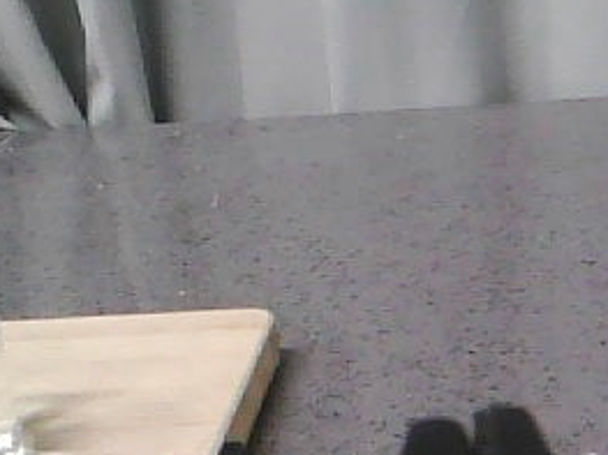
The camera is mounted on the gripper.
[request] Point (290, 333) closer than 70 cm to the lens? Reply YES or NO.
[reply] YES
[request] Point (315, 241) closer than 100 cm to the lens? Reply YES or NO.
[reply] YES
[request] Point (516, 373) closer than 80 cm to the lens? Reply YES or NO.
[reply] YES
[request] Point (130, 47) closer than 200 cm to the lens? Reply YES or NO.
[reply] YES
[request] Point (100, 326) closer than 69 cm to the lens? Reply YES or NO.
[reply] YES
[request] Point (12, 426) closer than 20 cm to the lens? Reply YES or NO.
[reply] NO
